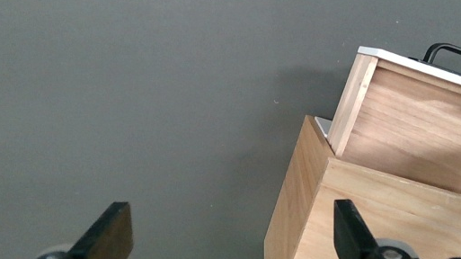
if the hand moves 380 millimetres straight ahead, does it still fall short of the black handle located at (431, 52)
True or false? False
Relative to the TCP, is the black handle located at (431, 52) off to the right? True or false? True
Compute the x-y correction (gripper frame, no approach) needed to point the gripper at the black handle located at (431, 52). 225 millimetres to the right / 87 millimetres up
